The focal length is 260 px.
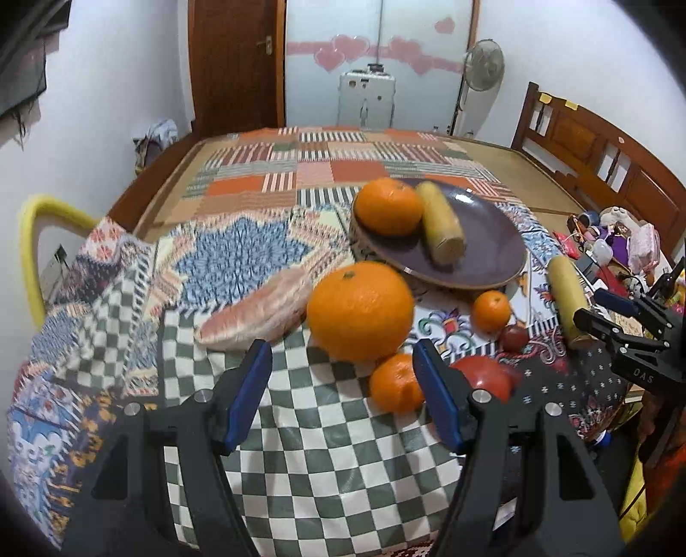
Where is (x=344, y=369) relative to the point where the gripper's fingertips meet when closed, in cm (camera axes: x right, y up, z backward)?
(0.1, -2.8, -4.0)

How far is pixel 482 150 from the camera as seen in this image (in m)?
1.159

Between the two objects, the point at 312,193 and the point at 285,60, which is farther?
the point at 285,60

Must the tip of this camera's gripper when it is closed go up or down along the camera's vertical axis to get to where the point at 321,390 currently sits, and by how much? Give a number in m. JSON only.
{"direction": "down", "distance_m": 0.039}

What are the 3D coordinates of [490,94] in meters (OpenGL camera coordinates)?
(1.101, 1.367, -1.398)

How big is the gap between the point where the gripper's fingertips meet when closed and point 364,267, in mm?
50

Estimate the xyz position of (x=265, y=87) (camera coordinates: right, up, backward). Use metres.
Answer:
(-0.748, 1.794, -1.955)

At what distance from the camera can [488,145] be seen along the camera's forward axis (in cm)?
128.4

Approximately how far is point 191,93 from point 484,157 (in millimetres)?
2613

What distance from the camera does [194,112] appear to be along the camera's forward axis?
1.954 meters

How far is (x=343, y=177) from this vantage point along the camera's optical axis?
760mm

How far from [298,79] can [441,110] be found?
1205mm

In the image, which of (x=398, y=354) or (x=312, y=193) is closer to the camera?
(x=398, y=354)

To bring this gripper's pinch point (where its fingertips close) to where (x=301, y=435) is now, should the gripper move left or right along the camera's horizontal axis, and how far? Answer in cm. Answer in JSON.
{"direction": "left", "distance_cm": 2.4}

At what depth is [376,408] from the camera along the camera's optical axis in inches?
5.93

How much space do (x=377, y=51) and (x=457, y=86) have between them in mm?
751

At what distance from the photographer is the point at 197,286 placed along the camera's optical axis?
214 mm

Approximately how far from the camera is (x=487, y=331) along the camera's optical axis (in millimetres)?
185

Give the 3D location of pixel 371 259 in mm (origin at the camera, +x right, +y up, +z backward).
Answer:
(26, 16, -249)

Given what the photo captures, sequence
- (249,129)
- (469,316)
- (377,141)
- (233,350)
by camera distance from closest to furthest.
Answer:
(233,350)
(469,316)
(377,141)
(249,129)

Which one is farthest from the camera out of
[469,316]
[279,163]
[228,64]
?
[228,64]

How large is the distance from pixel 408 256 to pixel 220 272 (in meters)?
0.174

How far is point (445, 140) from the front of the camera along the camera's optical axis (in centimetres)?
118.4

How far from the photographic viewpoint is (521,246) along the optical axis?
0.779 ft

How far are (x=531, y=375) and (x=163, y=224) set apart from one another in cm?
79.3

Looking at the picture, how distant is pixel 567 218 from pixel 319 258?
1.109 m

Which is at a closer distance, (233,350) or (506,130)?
(233,350)
